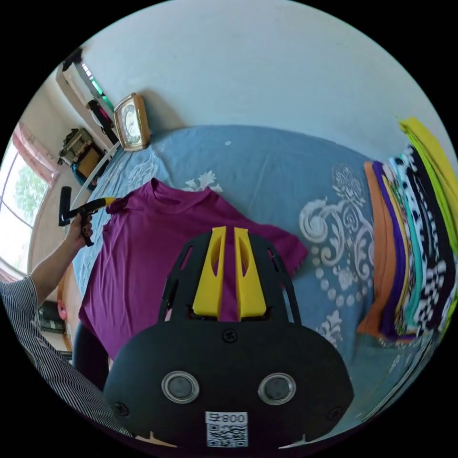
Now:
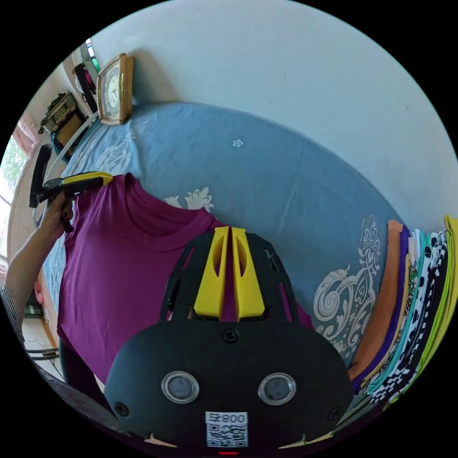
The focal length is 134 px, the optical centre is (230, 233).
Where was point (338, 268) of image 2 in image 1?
[315, 199]
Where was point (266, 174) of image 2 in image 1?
[248, 155]
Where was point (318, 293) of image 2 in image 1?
[301, 218]
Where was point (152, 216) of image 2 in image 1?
[178, 192]
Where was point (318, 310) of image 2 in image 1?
[306, 232]
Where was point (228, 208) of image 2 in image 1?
[225, 177]
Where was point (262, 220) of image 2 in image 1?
[247, 178]
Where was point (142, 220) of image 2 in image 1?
[170, 196]
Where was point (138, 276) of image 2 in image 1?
[166, 230]
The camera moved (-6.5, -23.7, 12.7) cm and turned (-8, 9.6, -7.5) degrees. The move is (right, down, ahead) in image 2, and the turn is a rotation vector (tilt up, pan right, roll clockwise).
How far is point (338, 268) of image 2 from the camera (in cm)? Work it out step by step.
Match in image 1: (315, 199)
Lens distortion: too large to triangulate
Estimated depth ≈ 29.6 cm
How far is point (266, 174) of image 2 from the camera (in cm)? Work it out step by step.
Match in image 1: (248, 155)
Lens distortion: too large to triangulate
Estimated depth ≈ 36.2 cm
